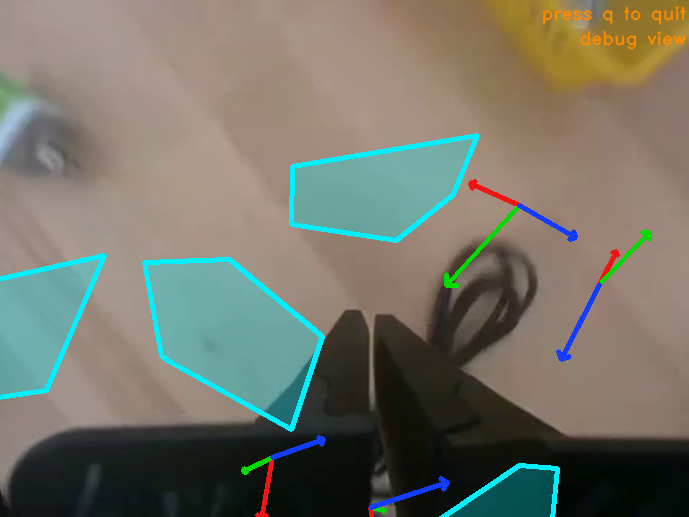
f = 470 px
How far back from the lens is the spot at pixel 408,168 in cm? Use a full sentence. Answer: Along the camera's viewing axis, the spot at pixel 408,168 is 21.1 centimetres out.
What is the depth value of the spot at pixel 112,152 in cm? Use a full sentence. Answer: By my estimate, the spot at pixel 112,152 is 21.2 centimetres from the camera.
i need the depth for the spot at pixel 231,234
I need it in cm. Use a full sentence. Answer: From where the picture was taken, the spot at pixel 231,234 is about 21.2 centimetres away.
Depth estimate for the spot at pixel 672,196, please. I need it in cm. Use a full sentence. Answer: The spot at pixel 672,196 is at a depth of 21.0 centimetres.
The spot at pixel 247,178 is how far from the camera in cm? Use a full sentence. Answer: The camera is separated from the spot at pixel 247,178 by 21.1 centimetres.
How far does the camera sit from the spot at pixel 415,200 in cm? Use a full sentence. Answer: Seen from the camera, the spot at pixel 415,200 lies at a depth of 21.1 centimetres.
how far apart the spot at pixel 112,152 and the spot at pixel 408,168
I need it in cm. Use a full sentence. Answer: The estimated distance from the spot at pixel 408,168 to the spot at pixel 112,152 is 13.5 centimetres.
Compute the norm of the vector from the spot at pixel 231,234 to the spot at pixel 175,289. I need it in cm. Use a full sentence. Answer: The direct distance between the spot at pixel 231,234 and the spot at pixel 175,289 works out to 3.6 centimetres.
